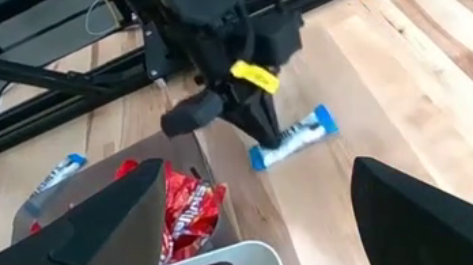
fingertip plane to the red candy packet	23.9 centimetres.
end effector to the slim blue-and-white candy bar near (316, 127) axial	31.7 centimetres.
wrist-cam vertical offset from the gripper axis to the red candy packet	Down by 16.5 centimetres.
sideways alignment to the red candy packet	Left by 3.6 centimetres.
